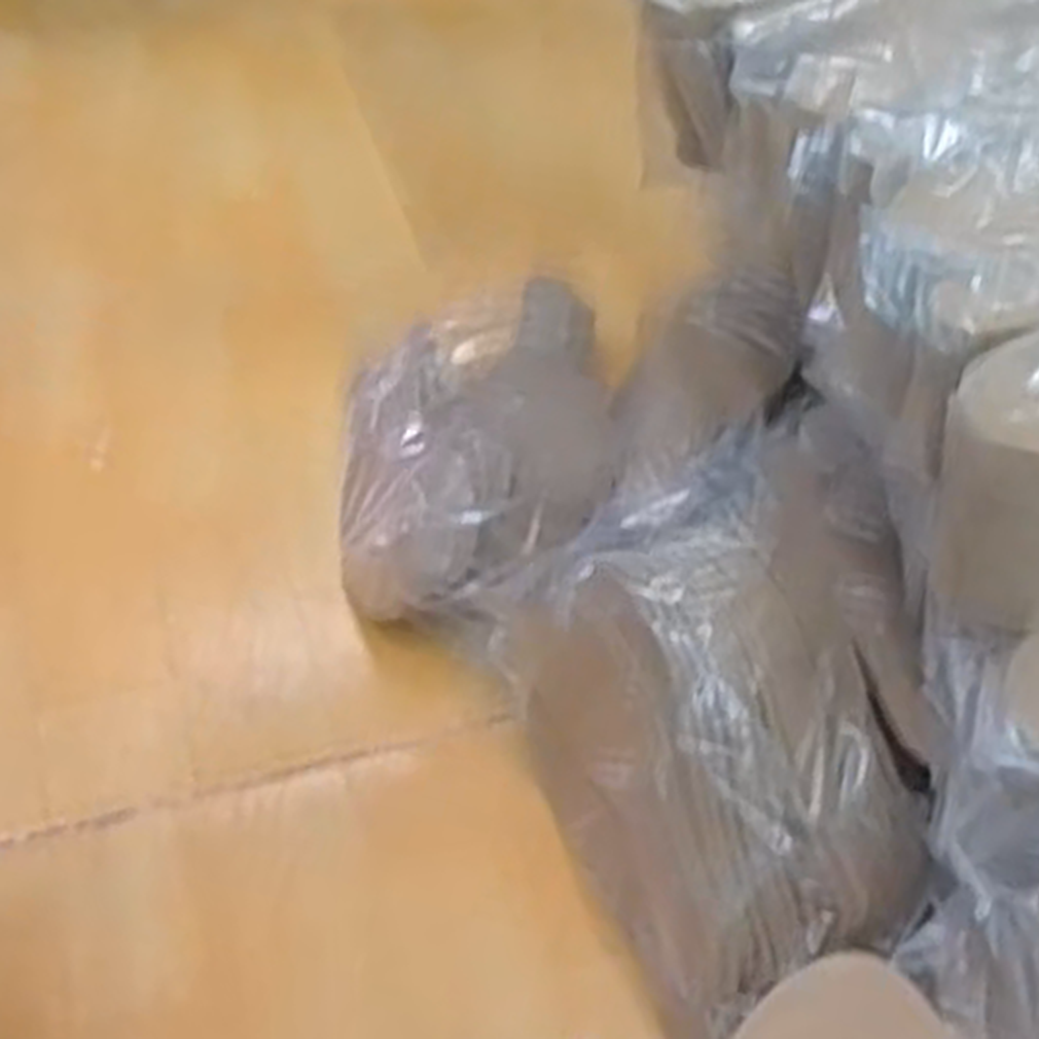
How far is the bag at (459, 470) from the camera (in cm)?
94.4
